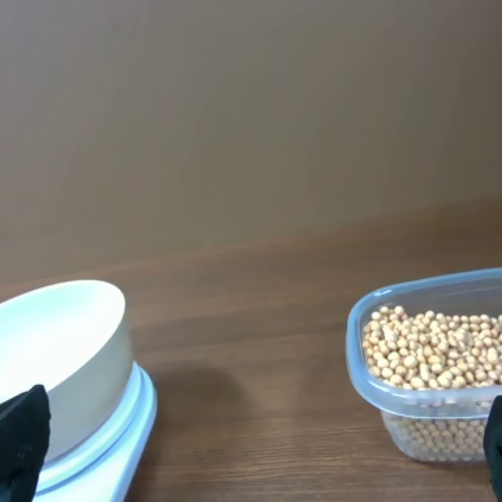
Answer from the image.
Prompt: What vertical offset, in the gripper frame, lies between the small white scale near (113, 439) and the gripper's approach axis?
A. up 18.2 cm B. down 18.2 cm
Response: B. down 18.2 cm

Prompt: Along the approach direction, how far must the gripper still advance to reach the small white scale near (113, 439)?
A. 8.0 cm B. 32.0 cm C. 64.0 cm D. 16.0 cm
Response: D. 16.0 cm

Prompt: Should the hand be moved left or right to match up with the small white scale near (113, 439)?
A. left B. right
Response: A. left

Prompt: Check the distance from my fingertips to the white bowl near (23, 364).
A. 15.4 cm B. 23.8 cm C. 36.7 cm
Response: C. 36.7 cm

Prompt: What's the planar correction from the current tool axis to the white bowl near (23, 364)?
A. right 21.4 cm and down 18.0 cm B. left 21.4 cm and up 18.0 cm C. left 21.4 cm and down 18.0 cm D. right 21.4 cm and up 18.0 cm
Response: C. left 21.4 cm and down 18.0 cm

